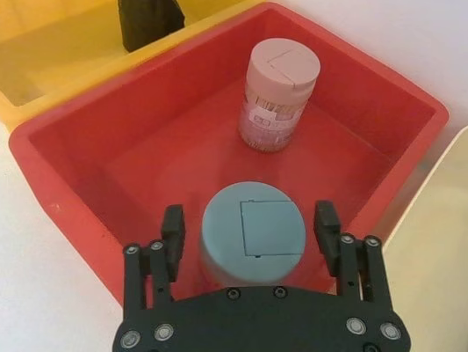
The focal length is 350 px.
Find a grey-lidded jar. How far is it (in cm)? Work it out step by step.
Pixel: (253, 233)
Endpoints: (201, 234), (306, 234)
Apparent span = 306 - 201 = 105 px
True span ≈ 4.9 cm
Distance from the camera = focal length · true span / apparent span = 350 · 4.9 / 105 = 16.3 cm
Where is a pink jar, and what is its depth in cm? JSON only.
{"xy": [276, 97], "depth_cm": 23.5}
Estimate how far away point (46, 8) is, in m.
0.33
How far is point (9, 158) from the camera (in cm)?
25.4
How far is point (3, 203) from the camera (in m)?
0.23
